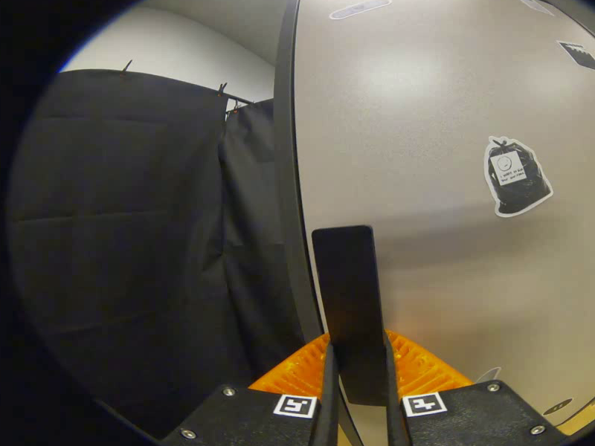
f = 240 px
**depth of the black bag at (515, 175)
Round it. Spell it out.**
ten centimetres

**Depth to the spot at (564, 240), please. Round it. Spell it out.**
eight centimetres

**Find the depth of the beige cabinet door at (477, 162). Round it. Spell it out.**
eleven centimetres

**Work out whether the spot at (302, 194) or the flat black handle at (349, 303) is the more distant one.**
the spot at (302, 194)

**In this image, is the spot at (427, 174) over 6 centimetres away from the camera? Write 1 for yes and 0 for no.**
1

